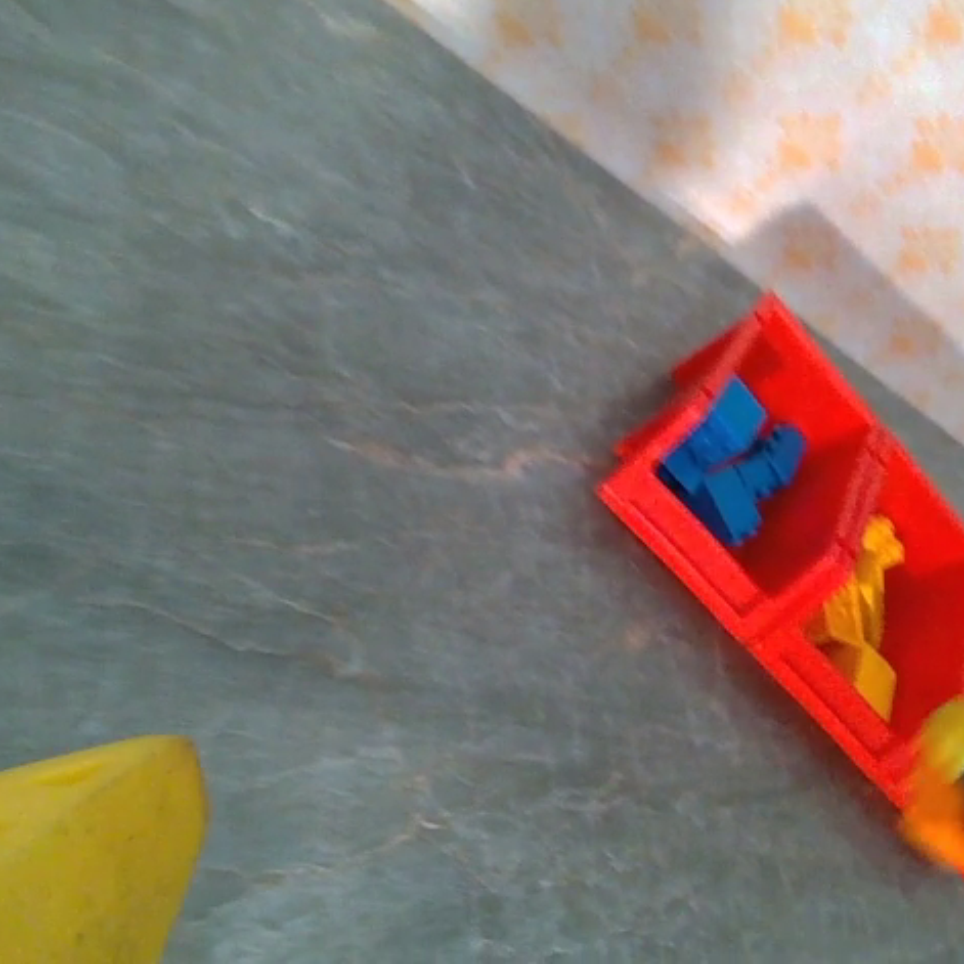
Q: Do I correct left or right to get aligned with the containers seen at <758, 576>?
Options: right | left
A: right
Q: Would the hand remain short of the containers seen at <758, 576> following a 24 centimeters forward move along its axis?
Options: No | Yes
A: Yes
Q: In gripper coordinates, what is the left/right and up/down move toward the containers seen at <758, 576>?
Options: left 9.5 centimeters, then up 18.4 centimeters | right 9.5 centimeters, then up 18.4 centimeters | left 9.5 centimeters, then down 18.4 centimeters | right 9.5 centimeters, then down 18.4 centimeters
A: right 9.5 centimeters, then down 18.4 centimeters
